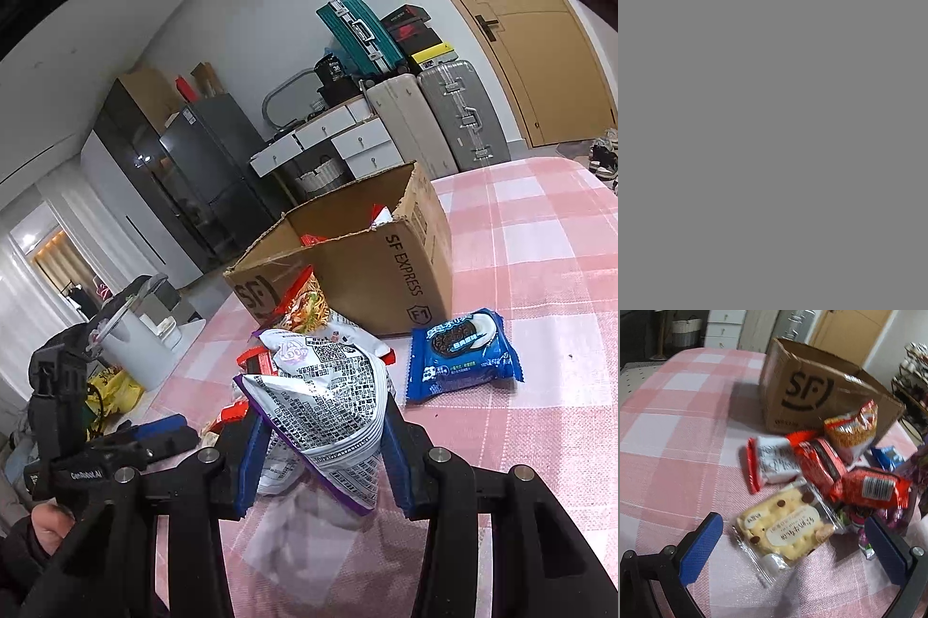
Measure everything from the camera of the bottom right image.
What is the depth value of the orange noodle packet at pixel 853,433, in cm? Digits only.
19
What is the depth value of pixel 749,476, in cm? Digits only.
20
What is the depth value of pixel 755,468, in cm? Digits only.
19
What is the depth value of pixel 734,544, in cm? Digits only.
15
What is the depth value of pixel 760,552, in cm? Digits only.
14
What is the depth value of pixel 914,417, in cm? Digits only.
162
